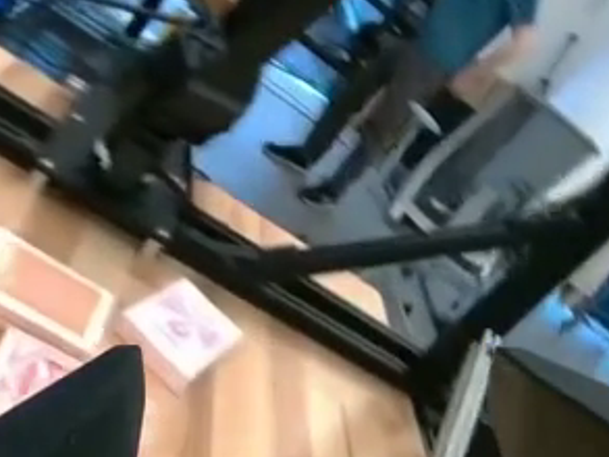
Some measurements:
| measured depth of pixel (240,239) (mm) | 660 |
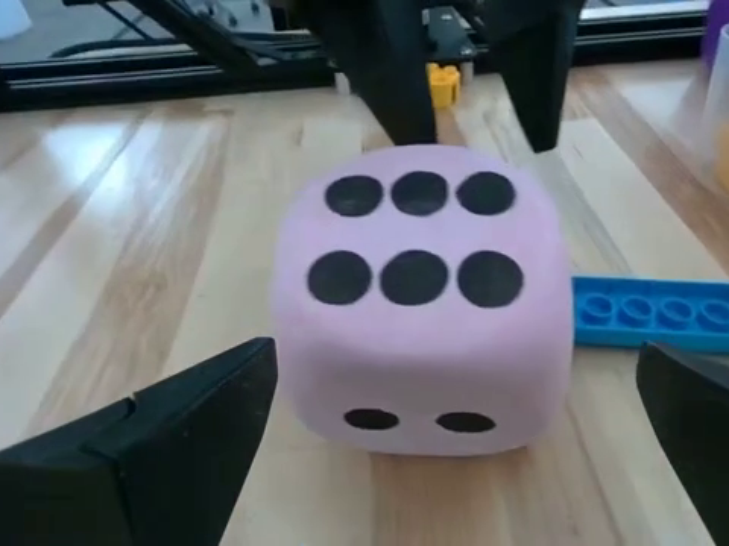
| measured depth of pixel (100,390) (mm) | 216 |
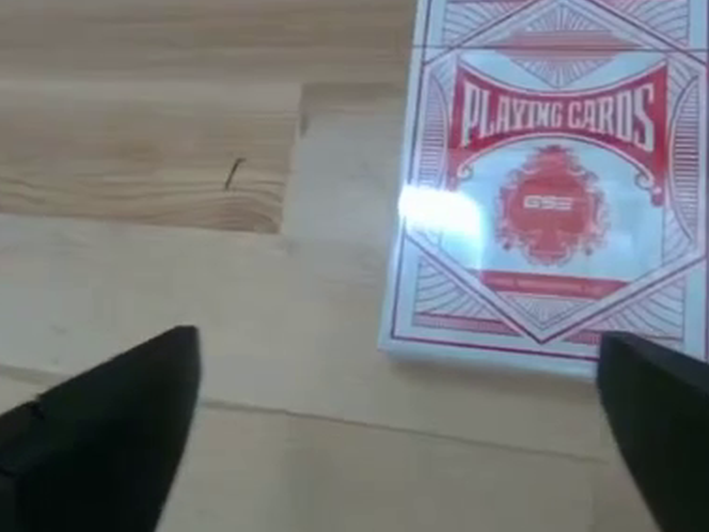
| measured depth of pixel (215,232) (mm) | 166 |
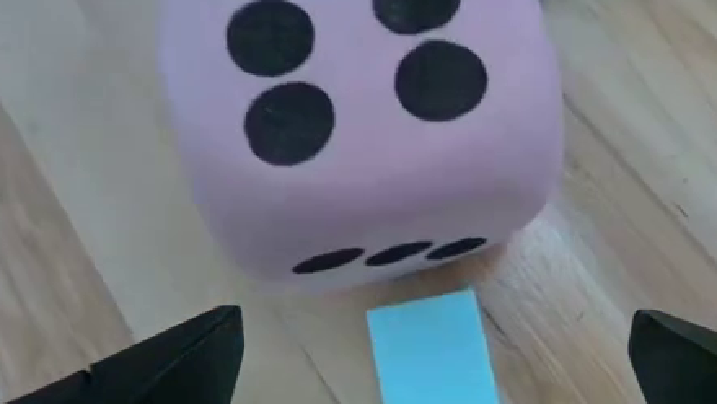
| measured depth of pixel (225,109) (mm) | 103 |
